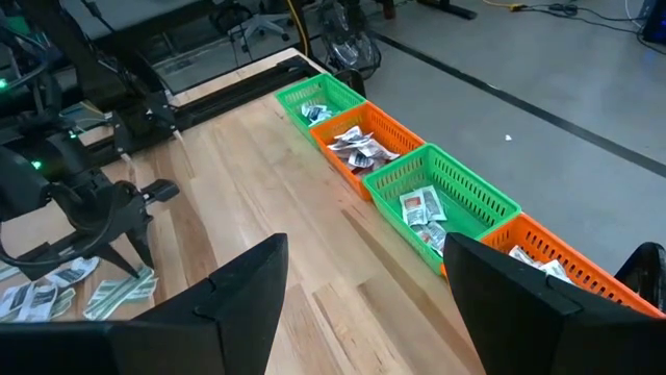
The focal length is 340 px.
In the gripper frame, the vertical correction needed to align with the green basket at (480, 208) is 11 cm down.
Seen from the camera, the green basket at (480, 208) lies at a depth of 41 cm.
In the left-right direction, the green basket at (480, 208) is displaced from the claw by 16 cm right.
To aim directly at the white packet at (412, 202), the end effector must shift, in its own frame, down.
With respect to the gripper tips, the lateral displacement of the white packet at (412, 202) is 9 cm right.
